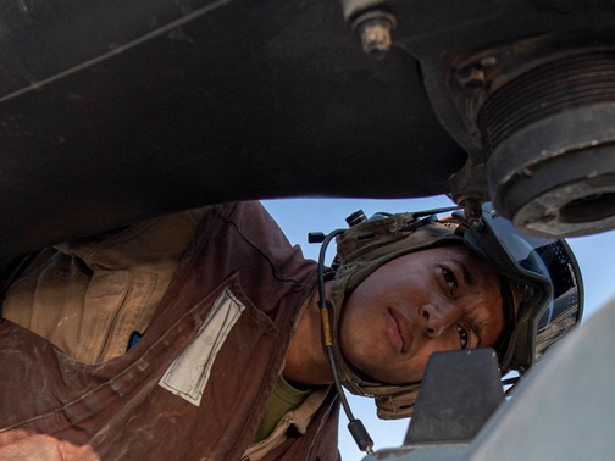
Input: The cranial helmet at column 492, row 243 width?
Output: 0.23 meters
